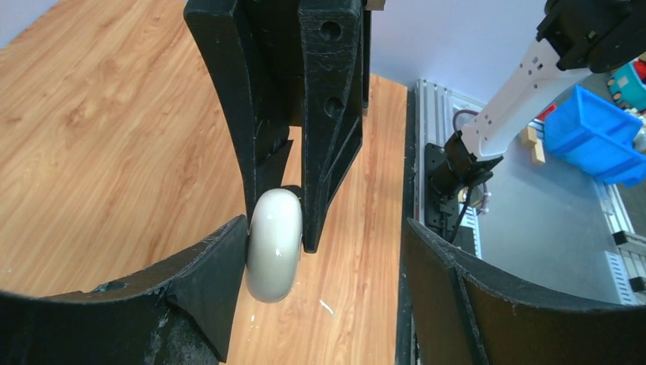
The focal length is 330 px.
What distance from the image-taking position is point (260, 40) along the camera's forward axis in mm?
147

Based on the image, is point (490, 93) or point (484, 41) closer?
point (484, 41)

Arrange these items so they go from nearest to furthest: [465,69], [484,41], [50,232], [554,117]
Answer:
[50,232] → [484,41] → [465,69] → [554,117]

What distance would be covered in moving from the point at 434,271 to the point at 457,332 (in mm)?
21

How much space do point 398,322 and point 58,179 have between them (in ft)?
1.737

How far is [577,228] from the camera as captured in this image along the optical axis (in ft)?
2.421

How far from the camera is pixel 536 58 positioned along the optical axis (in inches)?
15.49

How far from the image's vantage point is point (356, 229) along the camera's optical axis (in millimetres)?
559

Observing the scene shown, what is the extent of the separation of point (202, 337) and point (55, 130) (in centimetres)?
54.8

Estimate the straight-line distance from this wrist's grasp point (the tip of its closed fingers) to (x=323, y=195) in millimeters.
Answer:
23

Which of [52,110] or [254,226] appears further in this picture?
[52,110]

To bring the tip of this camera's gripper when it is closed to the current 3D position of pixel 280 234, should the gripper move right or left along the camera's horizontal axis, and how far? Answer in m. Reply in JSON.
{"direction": "left", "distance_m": 0.020}

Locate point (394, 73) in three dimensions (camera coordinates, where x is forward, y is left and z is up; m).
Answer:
(0.827, -0.164, 0.283)

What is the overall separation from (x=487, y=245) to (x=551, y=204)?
0.827 feet

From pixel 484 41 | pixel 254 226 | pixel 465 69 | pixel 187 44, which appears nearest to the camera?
pixel 254 226

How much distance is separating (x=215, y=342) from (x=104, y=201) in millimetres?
446

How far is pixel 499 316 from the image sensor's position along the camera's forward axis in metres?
0.067

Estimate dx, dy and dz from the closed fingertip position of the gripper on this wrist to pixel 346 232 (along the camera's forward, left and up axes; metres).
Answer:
(0.400, -0.030, -0.060)

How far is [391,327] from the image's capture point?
1.622 ft

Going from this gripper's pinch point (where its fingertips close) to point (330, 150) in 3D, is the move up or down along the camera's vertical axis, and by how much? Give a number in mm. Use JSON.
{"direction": "up", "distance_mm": 34}

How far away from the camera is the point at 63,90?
512mm

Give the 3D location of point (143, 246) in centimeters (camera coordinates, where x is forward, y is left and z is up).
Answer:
(44.1, 25.0, -8.3)

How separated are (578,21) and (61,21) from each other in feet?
2.545

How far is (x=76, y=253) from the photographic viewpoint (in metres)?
0.412

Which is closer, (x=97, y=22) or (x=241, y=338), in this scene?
(x=241, y=338)

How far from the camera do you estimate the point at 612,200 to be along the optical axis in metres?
0.831

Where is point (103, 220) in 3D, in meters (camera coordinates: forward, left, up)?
(0.441, 0.304, -0.047)
